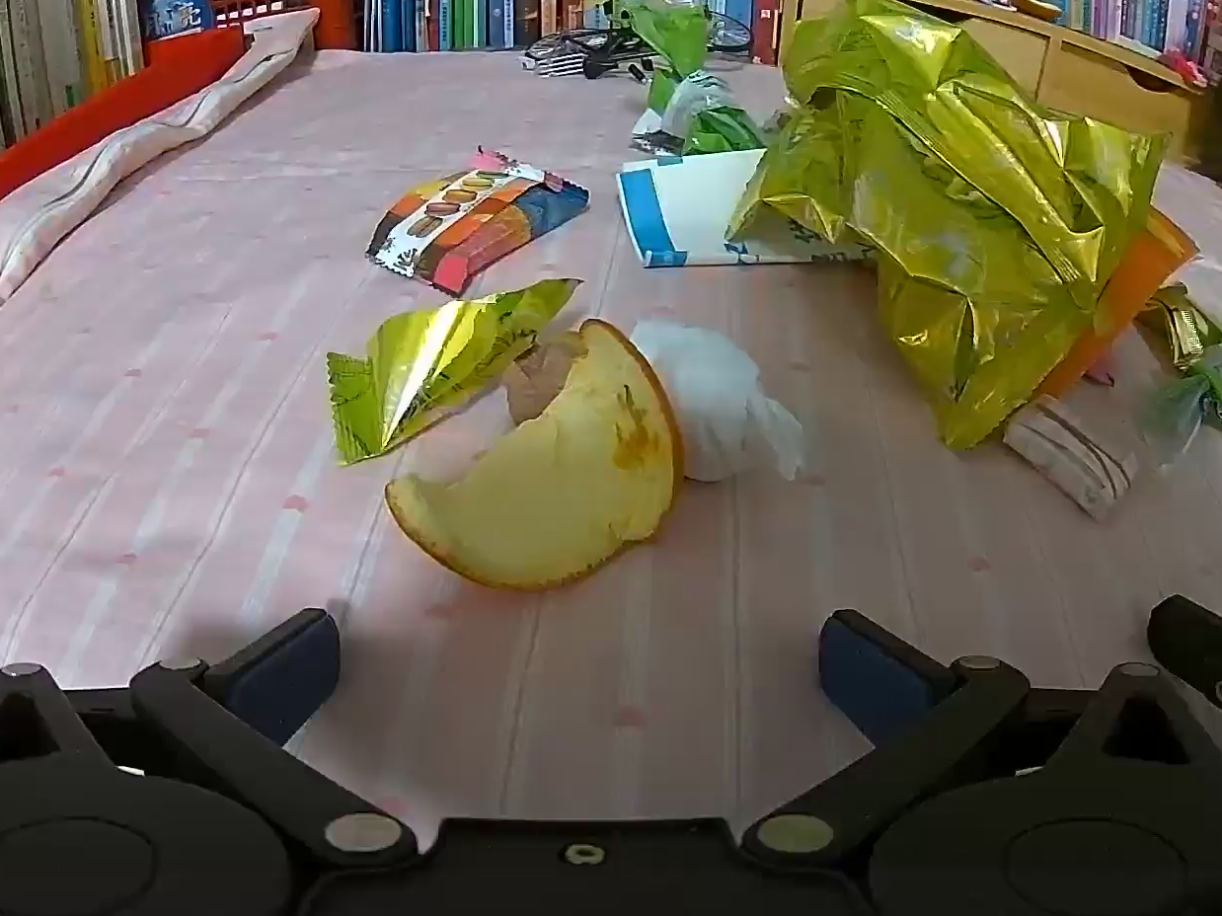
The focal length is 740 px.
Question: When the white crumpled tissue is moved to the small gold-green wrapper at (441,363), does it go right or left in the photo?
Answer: left

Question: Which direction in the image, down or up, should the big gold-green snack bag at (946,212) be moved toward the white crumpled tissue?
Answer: down

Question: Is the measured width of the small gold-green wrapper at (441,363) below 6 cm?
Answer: yes

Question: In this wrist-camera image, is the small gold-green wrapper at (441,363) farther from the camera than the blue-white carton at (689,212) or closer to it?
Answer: closer

